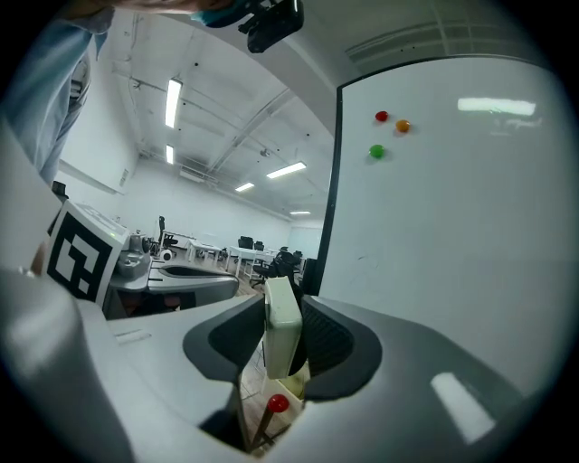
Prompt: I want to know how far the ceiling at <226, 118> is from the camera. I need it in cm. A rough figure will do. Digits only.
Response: 212

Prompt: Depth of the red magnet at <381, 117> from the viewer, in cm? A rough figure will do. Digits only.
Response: 21

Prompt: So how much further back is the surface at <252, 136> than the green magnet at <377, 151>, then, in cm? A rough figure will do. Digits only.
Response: 258

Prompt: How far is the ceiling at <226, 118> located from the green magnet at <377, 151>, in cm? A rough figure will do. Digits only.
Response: 310

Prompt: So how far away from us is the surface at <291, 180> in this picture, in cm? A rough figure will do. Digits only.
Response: 450

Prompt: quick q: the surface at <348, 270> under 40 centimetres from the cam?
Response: yes

